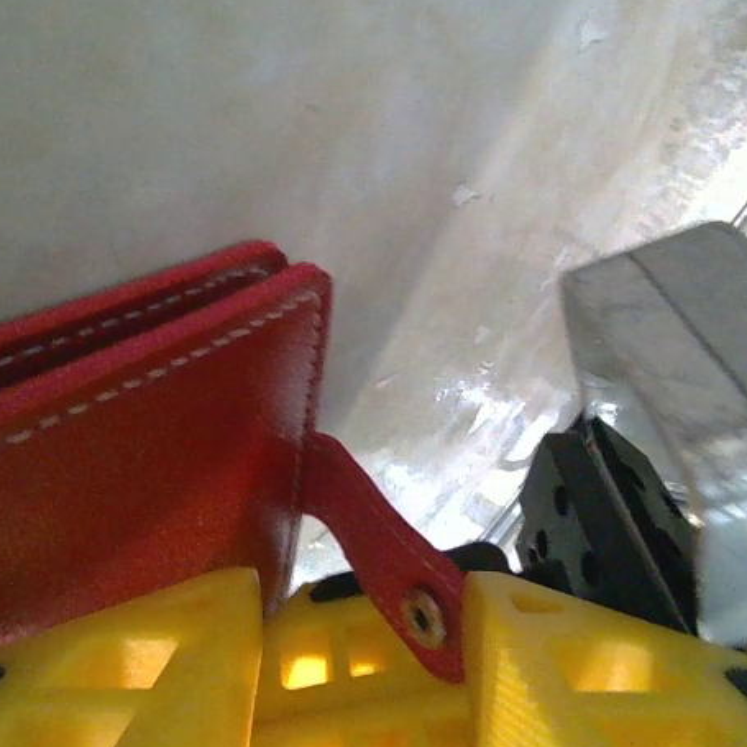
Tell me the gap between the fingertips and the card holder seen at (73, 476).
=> 4.5 centimetres
